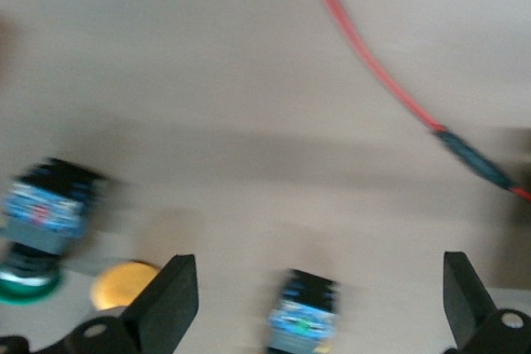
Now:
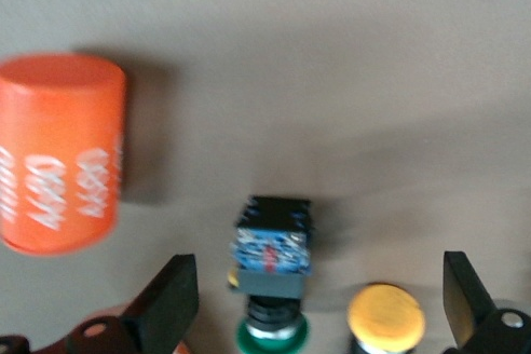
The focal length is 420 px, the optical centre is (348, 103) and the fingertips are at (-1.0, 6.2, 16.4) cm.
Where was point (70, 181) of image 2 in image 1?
out of view
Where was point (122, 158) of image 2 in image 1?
out of view
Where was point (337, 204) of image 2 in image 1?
[126, 187]
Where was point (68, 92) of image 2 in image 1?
out of view
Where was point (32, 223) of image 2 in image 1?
out of view
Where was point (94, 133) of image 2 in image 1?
out of view
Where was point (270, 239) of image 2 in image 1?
[45, 198]
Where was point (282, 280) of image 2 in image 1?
[42, 235]
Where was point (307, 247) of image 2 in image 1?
[80, 214]
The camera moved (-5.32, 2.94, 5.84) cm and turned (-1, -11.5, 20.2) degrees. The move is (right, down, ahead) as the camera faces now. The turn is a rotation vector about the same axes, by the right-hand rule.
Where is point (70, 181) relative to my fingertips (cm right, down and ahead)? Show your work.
Same point in image 1: out of view, so can't triangulate
Estimated depth ≈ 17.7 cm
Right of the camera ≈ -11.9 cm
Down from the camera ≈ 3.3 cm
Offset = (right, down, depth) − fingertips = (-11.9, 3.3, 17.7) − (-1.0, 6.2, 16.4) = (-10.9, -2.9, 1.3) cm
Between the fingers? no
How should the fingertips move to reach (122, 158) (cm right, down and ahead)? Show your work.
Same point in image 1: out of view, so can't triangulate
Estimated depth ≈ 21.6 cm
Right of the camera ≈ -11.8 cm
Down from the camera ≈ 2.8 cm
Offset = (right, down, depth) − fingertips = (-11.8, 2.8, 21.6) − (-1.0, 6.2, 16.4) = (-10.8, -3.4, 5.2) cm
Between the fingers? no
